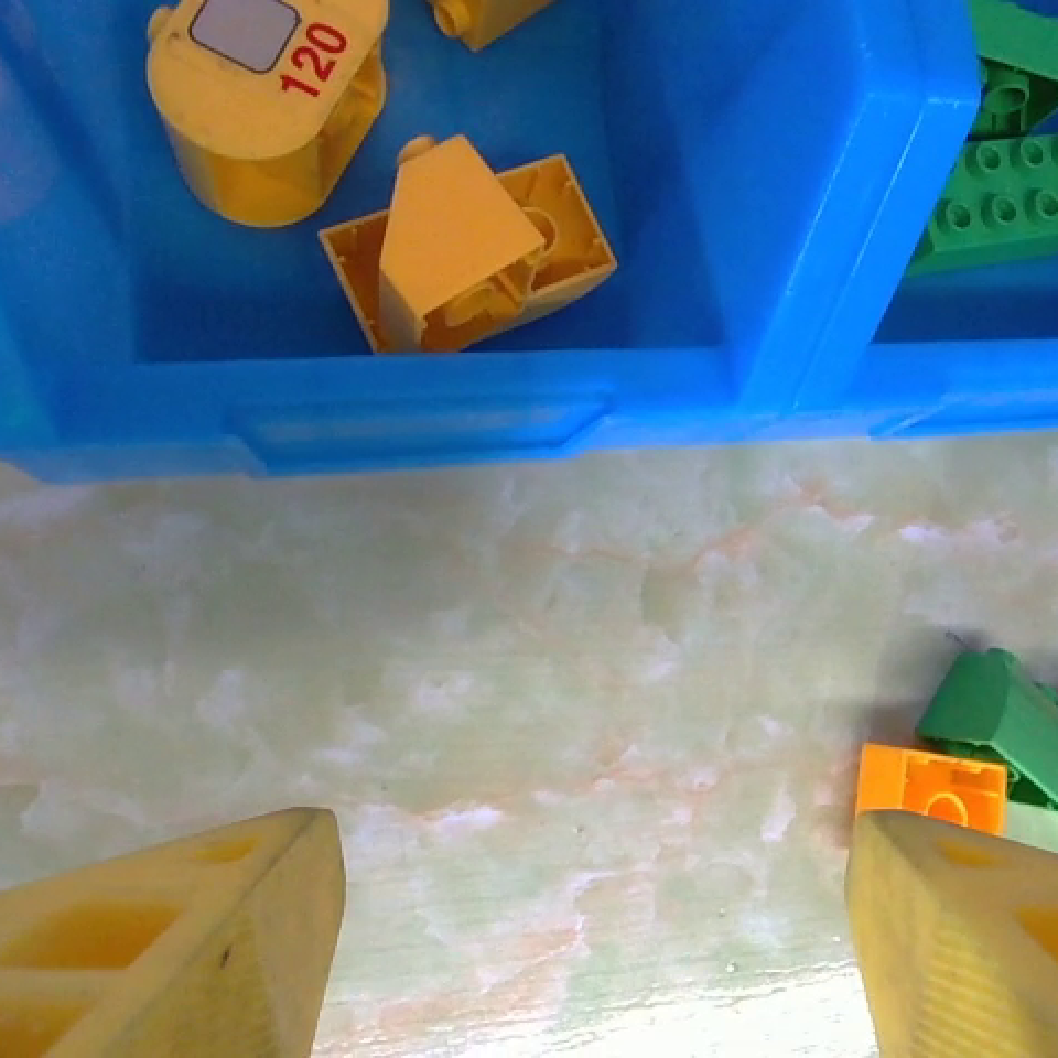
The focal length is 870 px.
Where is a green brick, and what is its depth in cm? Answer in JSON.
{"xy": [992, 715], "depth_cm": 22.4}
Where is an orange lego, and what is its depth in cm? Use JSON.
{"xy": [959, 792], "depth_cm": 21.9}
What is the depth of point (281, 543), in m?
0.208
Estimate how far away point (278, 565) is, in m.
0.207
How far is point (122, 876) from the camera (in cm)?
7.3
